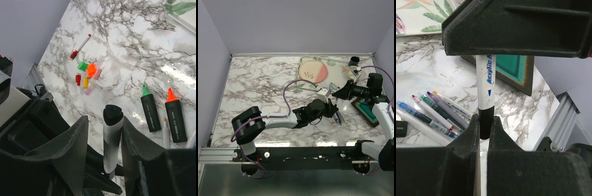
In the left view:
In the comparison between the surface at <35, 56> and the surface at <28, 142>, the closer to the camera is the surface at <28, 142>.
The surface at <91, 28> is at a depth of 22.4in.
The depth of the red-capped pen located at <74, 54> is 23.4in.
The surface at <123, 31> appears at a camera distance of 17.9in.
